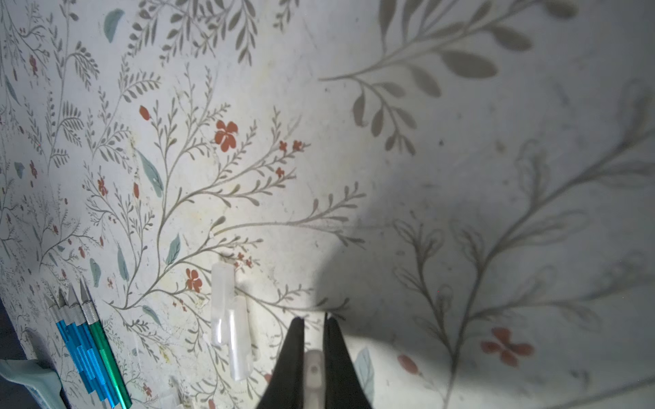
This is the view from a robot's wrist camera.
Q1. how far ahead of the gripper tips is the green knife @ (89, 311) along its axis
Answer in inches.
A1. 4.0 in

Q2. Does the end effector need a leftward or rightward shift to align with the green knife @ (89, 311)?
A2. Left

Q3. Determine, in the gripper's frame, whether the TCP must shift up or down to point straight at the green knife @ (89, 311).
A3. Down

